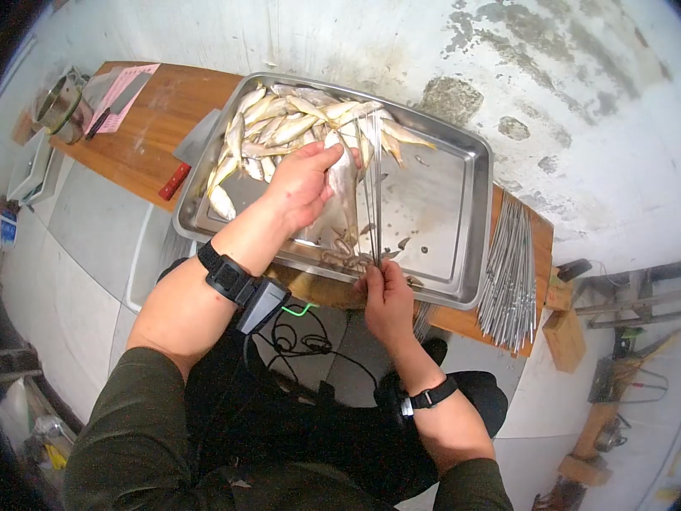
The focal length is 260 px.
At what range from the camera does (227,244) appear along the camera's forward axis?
260mm

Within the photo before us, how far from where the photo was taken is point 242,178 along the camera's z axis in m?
0.490

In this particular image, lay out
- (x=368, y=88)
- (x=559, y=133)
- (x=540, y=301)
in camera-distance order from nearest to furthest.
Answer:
(x=559, y=133) → (x=368, y=88) → (x=540, y=301)

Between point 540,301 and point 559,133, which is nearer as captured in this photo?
point 559,133

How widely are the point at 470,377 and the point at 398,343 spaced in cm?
20.6

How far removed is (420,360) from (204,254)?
0.294m

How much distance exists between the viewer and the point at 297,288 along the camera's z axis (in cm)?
45.0

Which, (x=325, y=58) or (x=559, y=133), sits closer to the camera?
(x=559, y=133)

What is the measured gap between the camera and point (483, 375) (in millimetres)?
410

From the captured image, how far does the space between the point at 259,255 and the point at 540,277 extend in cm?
73.4

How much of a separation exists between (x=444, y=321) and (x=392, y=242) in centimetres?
22.7

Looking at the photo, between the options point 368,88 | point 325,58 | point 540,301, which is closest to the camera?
point 325,58

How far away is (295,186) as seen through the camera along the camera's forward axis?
0.903 ft

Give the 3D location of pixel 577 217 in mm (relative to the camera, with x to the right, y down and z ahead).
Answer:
(713, -117, 542)

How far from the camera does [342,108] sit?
48.8cm

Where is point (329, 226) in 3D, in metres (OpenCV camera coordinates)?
(-0.021, -0.052, 0.473)

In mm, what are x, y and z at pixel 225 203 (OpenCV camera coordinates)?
(-214, -96, 445)

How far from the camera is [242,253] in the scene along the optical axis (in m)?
0.265

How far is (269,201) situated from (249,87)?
0.399 meters

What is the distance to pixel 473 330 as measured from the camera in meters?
0.541

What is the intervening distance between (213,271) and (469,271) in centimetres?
45.0

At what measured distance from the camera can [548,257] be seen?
610 mm
